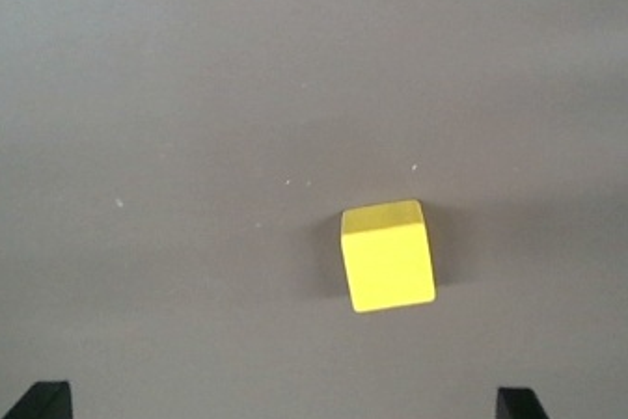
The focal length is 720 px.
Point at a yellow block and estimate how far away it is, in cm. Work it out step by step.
Pixel: (384, 237)
Edges: (379, 206), (394, 305)
Apparent size = sqrt((394 - 379)^2 + (305 - 206)^2) = 100 px
Actual size ≈ 6.1 cm
Distance = focal length * actual size / apparent size = 720 * 6.1 / 100 = 43.9 cm
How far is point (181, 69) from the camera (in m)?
0.444
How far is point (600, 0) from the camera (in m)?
0.426
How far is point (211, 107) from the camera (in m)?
0.448
